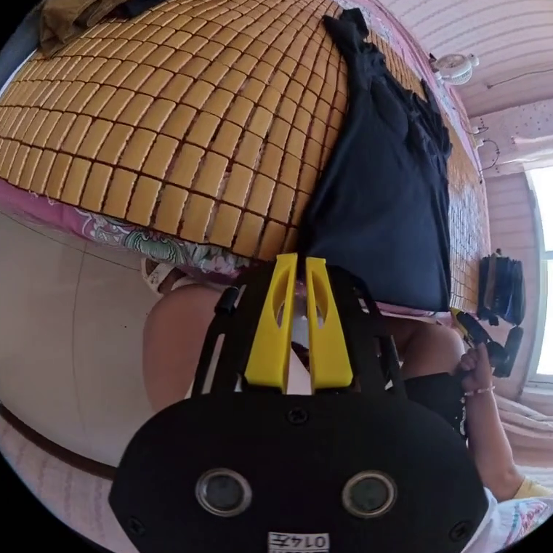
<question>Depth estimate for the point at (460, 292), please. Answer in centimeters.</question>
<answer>46.0cm.</answer>
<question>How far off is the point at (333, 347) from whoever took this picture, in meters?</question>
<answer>0.071m.</answer>
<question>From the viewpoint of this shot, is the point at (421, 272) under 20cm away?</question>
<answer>No.</answer>
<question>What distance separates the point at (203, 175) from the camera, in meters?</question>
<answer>0.160m.</answer>
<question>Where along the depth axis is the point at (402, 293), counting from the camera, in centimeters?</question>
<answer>28.5cm.</answer>
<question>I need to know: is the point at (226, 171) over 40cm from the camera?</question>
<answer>No.</answer>
